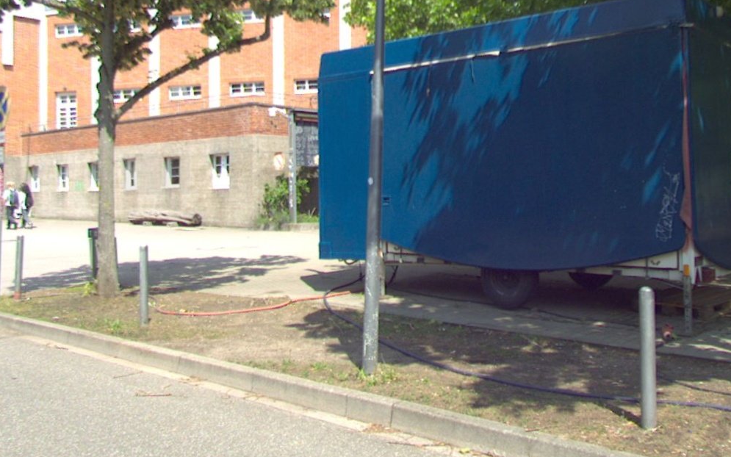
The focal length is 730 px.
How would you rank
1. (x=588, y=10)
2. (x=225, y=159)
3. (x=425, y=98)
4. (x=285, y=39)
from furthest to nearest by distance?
(x=285, y=39) → (x=225, y=159) → (x=425, y=98) → (x=588, y=10)

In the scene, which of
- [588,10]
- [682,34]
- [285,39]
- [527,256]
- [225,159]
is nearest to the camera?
[682,34]

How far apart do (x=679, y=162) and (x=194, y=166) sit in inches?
881

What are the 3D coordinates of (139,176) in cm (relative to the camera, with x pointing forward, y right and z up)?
(2933, -891, 204)

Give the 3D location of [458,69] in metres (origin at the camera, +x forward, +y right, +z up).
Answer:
(7.78, 1.02, 1.67)

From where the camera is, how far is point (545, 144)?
23.4 ft

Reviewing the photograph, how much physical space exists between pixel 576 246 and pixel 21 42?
36.3 m

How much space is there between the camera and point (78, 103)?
1449 inches

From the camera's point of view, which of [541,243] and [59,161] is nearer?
[541,243]

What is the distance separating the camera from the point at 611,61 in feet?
21.8

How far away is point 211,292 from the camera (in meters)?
10.6

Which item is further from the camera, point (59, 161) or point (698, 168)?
point (59, 161)

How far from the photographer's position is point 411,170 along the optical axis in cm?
828

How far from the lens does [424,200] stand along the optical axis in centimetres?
820

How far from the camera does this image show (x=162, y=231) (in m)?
27.7

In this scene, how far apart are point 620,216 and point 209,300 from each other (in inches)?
214

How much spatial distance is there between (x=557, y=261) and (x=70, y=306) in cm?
623

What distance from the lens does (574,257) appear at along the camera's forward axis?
6980mm

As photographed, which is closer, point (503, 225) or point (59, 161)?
point (503, 225)

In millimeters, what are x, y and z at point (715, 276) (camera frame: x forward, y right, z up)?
(6430, 3098, -413)

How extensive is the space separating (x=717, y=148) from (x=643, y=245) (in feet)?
3.55

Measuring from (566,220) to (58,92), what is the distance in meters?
35.3

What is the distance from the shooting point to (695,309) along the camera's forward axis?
709 cm
